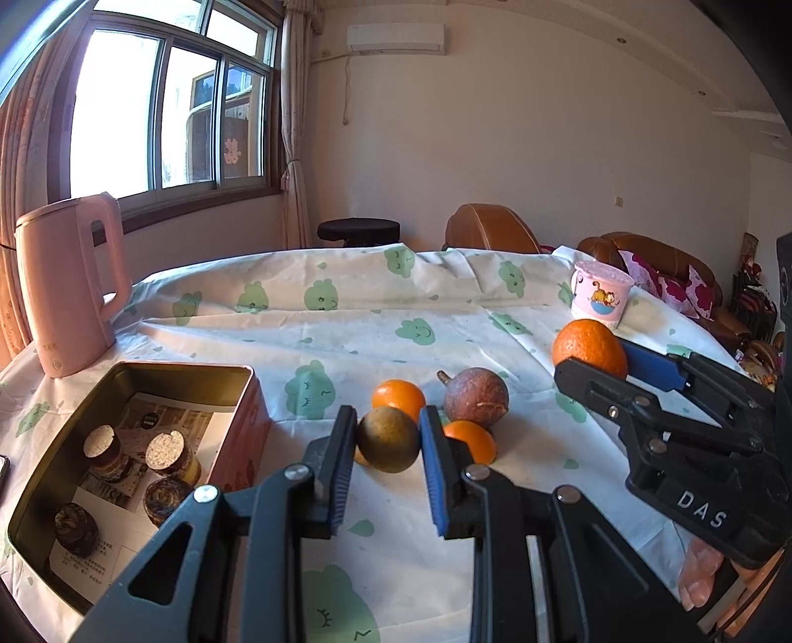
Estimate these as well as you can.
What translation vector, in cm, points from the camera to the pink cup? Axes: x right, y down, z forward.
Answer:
30.1, -7.3, 34.6
